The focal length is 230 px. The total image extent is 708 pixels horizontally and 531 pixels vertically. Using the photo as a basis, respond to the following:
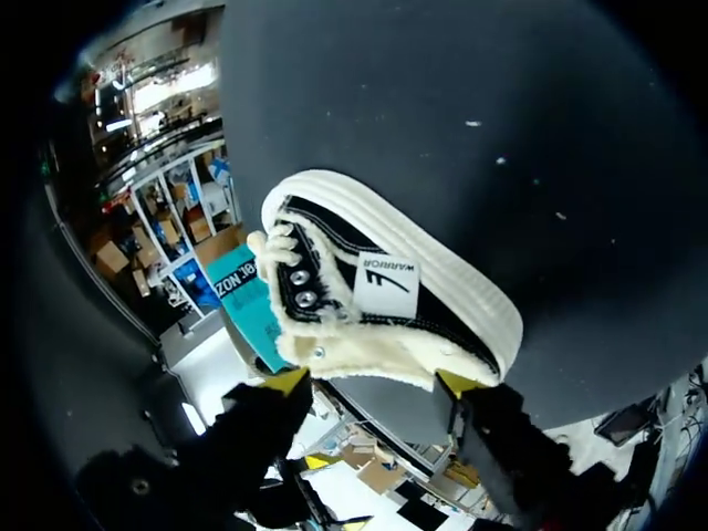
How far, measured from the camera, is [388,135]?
0.406 ft

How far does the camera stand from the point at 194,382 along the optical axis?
2958 mm

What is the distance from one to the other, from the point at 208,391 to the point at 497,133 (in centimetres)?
440.1

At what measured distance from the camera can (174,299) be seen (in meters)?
2.83

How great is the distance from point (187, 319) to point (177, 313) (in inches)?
9.47

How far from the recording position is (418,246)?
0.14 metres

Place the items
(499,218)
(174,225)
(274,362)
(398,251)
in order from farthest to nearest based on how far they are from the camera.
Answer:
(174,225), (274,362), (398,251), (499,218)

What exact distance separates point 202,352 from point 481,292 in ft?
15.03

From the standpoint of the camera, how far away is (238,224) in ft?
6.55

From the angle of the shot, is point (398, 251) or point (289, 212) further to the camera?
point (289, 212)

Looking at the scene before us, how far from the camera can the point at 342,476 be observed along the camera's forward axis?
2.23 metres

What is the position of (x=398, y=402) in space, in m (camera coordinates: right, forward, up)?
(0.055, 0.387, -0.220)

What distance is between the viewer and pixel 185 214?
210.4 cm

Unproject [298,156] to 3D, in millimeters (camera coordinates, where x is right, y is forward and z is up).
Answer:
(-72, 203, 129)

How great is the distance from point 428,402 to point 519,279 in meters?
0.25

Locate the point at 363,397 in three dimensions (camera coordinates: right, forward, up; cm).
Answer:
(-1.4, 56.5, -30.5)

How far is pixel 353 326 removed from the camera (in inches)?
4.46

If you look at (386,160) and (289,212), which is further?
(289,212)

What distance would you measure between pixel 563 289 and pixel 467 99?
0.11 metres

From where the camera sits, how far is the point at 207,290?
2997 mm

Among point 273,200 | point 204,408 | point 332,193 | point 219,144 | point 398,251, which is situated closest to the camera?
point 398,251

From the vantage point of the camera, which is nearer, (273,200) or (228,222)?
(273,200)

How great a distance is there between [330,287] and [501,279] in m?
0.10
